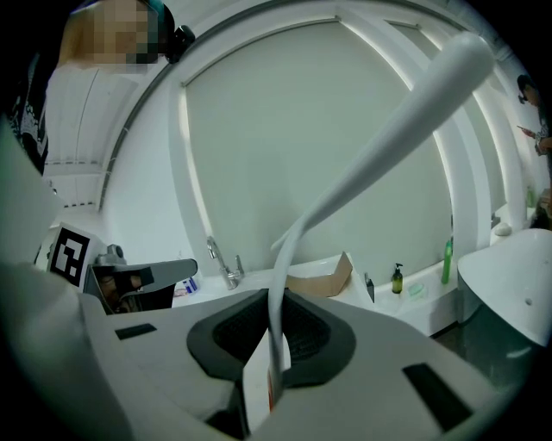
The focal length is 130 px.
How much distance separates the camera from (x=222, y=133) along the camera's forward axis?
2.312 feet

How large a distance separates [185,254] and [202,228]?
193 mm

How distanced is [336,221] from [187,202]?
2.851 ft

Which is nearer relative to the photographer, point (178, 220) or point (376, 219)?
point (376, 219)

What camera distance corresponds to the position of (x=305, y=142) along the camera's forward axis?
59.8 centimetres

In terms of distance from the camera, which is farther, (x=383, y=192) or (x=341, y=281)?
(x=383, y=192)

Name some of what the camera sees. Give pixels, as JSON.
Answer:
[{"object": "blade", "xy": [405, 130]}]

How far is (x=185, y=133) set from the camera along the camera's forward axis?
2.463 feet

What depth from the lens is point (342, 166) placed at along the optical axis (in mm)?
573

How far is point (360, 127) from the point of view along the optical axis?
0.510 m

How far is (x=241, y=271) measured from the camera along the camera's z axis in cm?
54.5

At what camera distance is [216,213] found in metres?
0.797

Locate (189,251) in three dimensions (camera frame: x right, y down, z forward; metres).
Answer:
(-0.520, 0.181, 0.681)

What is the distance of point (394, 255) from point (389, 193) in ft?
1.116

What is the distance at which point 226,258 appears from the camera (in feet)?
2.741

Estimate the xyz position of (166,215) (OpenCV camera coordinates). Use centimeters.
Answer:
(-71.7, -3.9, 70.3)

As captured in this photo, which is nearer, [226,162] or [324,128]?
[324,128]

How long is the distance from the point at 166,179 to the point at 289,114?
84.1 centimetres
